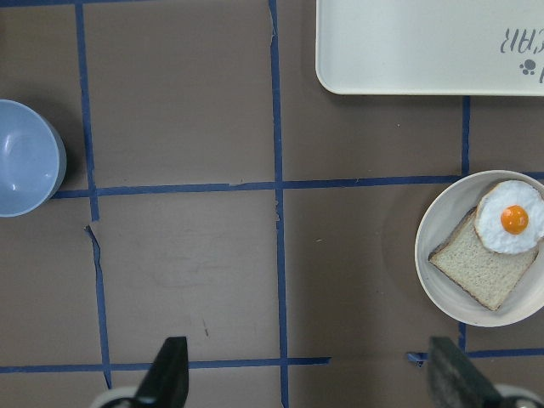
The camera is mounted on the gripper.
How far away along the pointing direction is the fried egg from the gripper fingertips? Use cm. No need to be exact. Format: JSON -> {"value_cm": 32}
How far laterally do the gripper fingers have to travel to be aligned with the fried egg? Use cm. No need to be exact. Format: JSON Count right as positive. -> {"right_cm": 28}
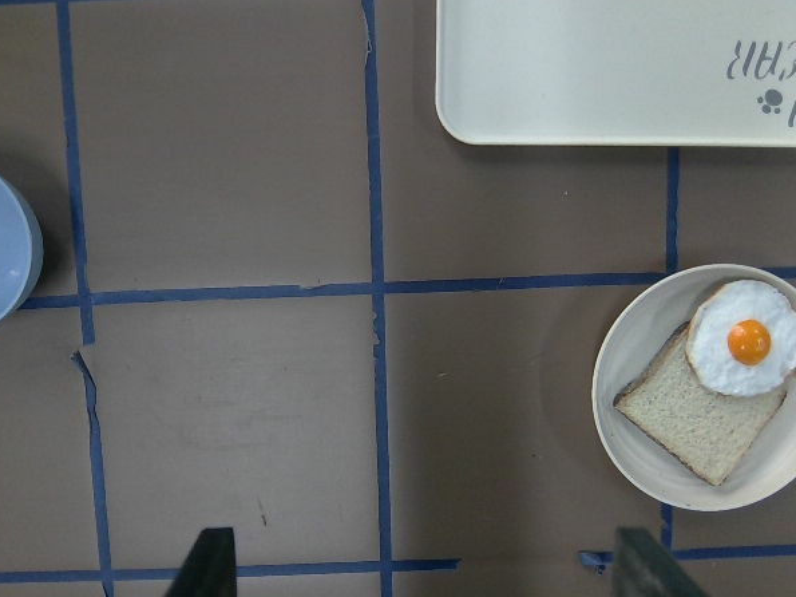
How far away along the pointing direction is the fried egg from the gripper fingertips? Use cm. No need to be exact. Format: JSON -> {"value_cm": 32}
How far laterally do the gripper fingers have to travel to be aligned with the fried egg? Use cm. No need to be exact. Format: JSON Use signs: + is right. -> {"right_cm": 27}
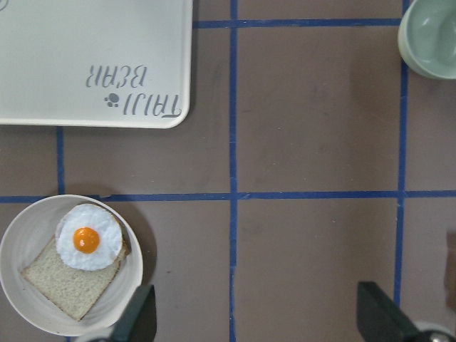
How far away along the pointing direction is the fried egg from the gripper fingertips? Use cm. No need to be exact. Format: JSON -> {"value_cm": 28}
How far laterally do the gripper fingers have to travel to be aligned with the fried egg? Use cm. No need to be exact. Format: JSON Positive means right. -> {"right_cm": -20}
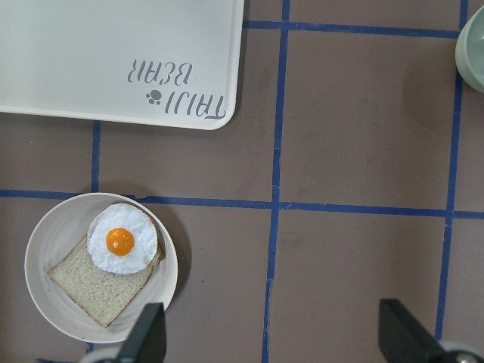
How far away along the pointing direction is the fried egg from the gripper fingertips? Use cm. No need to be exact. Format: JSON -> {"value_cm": 28}
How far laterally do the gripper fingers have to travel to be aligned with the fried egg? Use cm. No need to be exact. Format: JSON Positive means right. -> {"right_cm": -17}
